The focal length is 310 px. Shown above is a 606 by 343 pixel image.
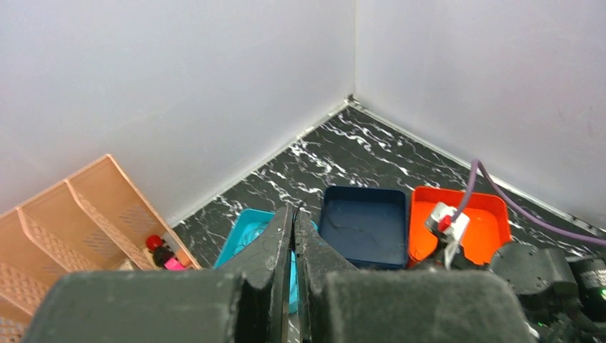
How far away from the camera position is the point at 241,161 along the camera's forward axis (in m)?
0.856

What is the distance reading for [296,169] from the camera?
2.801ft

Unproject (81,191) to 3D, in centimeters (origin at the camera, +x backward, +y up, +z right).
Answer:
(-56.1, -3.2, -39.5)

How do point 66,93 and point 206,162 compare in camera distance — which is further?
point 206,162

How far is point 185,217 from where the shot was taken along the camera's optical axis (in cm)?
79.4

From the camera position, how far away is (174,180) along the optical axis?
0.744 meters

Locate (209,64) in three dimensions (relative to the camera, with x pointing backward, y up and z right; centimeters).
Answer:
(-66.5, 23.7, -18.9)

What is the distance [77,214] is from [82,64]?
0.274 m

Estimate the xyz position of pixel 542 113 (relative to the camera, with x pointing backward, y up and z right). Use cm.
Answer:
(-61.3, 12.3, 49.3)

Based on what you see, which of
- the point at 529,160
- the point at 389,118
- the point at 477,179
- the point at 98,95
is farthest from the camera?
the point at 389,118

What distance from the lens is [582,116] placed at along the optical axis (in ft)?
1.848

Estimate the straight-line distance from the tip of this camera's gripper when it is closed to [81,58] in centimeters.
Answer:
55.3

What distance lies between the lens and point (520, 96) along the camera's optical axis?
2.055 feet

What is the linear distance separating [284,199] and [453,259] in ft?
1.467

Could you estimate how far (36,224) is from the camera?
522 millimetres

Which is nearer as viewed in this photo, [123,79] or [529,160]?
[123,79]

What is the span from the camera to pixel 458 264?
0.431 metres

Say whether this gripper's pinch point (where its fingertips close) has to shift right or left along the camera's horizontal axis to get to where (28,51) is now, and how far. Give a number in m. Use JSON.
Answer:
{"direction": "left", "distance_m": 0.408}

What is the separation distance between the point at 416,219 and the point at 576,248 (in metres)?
0.307

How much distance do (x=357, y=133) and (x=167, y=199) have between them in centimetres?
55.1

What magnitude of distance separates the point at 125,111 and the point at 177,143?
13.5 centimetres

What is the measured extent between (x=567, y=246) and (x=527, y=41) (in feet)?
1.358

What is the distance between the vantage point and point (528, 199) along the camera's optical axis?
71.8 cm

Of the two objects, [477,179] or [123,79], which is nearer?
[123,79]

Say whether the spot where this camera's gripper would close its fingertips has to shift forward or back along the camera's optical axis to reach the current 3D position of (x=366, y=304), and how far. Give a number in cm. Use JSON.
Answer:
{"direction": "back", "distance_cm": 11.8}

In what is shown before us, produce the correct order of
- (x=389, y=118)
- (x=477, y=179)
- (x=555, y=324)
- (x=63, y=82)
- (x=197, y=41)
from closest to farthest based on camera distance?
1. (x=555, y=324)
2. (x=63, y=82)
3. (x=197, y=41)
4. (x=477, y=179)
5. (x=389, y=118)

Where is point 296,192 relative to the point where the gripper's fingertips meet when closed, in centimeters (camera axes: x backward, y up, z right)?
(-65.1, -2.9, -0.1)
